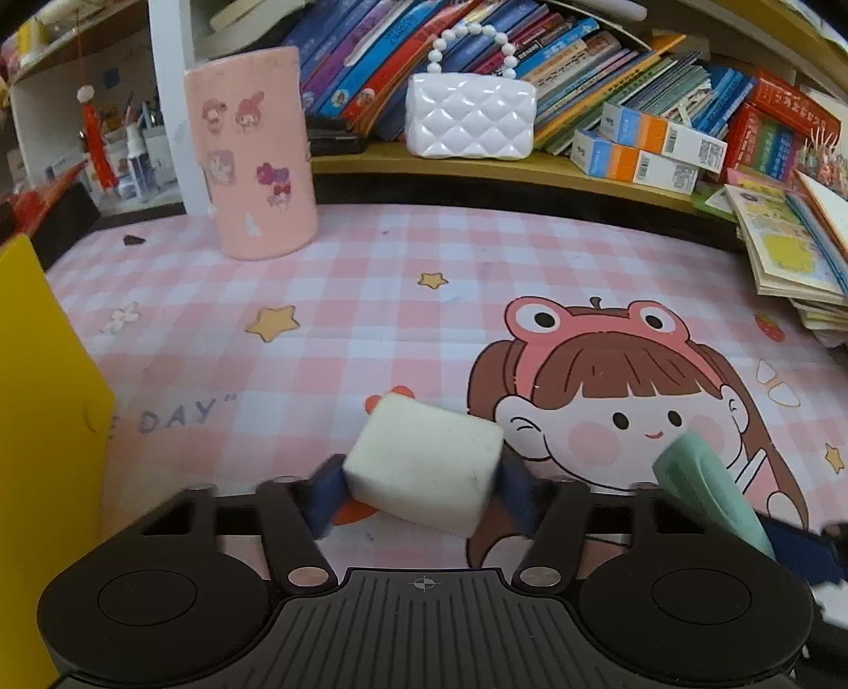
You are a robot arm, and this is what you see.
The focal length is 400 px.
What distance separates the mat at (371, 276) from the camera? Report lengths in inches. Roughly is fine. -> 11 inches.
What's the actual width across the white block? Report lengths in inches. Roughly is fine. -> 2 inches.
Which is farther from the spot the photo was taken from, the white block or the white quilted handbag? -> The white quilted handbag.
